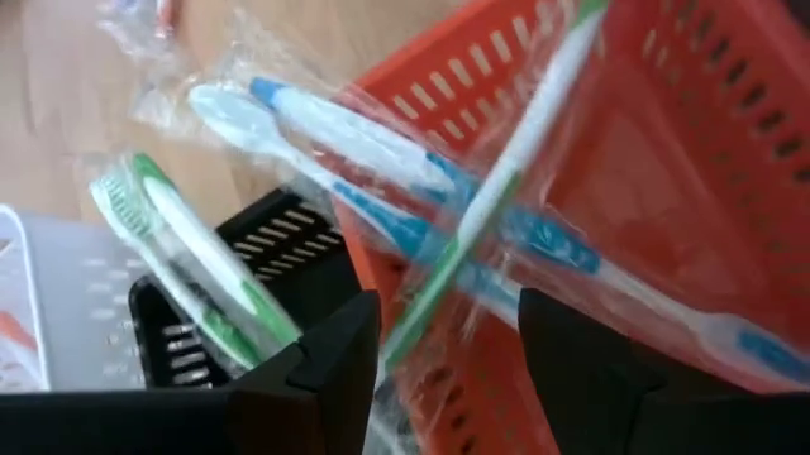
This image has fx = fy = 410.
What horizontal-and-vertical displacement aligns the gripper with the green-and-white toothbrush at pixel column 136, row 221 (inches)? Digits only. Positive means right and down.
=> (-4.3, -0.3)
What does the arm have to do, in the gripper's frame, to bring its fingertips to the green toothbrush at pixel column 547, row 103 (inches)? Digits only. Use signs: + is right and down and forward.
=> (1.1, -2.0, 0.9)
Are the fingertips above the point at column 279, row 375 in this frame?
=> yes
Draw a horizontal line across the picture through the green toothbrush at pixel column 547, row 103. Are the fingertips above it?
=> no
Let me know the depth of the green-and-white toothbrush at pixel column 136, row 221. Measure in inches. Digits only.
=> 5.8
